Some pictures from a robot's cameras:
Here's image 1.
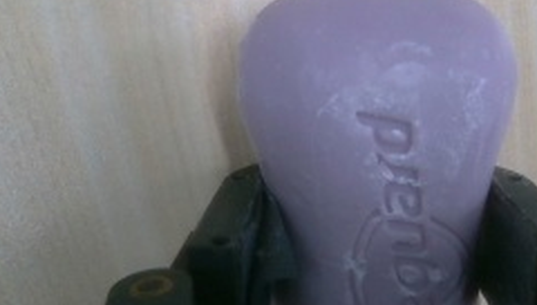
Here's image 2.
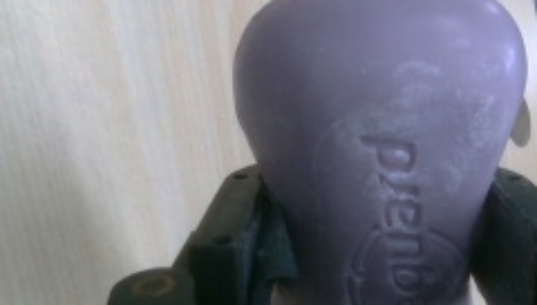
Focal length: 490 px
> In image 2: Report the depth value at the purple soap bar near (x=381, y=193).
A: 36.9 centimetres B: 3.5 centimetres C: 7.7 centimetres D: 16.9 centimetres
C
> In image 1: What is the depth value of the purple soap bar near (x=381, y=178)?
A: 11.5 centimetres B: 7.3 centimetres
B
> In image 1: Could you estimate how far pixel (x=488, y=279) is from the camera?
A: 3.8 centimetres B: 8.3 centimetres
B
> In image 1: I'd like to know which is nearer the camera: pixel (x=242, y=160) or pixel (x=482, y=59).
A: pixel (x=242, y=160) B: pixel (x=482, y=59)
B
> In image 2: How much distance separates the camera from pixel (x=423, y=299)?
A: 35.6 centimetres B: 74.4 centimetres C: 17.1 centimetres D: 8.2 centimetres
D
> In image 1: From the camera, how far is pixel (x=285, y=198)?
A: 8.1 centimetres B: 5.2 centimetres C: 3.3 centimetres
A
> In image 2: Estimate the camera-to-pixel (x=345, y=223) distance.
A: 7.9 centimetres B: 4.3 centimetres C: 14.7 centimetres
A
